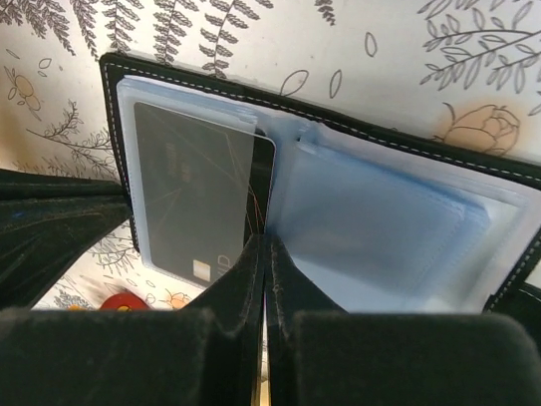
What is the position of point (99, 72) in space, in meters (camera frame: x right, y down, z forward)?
(-0.067, -0.051, 0.150)

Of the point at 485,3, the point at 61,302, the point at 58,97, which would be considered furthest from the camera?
the point at 61,302

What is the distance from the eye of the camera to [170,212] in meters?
0.166

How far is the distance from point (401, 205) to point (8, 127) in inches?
7.51

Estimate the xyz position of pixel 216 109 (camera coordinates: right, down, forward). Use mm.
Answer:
(-18, -32, 131)

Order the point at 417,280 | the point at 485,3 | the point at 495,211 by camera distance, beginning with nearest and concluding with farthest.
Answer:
the point at 485,3, the point at 495,211, the point at 417,280

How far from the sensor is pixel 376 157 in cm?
11.9

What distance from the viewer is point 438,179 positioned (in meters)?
0.114

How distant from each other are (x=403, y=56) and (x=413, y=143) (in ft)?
0.081

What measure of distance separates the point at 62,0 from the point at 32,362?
0.147 m

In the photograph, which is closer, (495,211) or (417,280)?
(495,211)

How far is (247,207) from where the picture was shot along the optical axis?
0.483 ft

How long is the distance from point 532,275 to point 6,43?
219 millimetres

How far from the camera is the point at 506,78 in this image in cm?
9.7

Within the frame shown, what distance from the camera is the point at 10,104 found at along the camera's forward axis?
18.3 centimetres

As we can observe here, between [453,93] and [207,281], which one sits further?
[207,281]

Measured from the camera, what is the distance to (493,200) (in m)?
0.111

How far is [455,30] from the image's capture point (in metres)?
0.096

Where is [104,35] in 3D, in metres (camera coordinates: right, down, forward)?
(-0.060, -0.061, 0.139)

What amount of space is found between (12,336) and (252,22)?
0.106 metres

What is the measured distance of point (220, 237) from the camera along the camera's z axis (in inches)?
6.39

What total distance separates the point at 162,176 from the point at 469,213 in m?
0.111
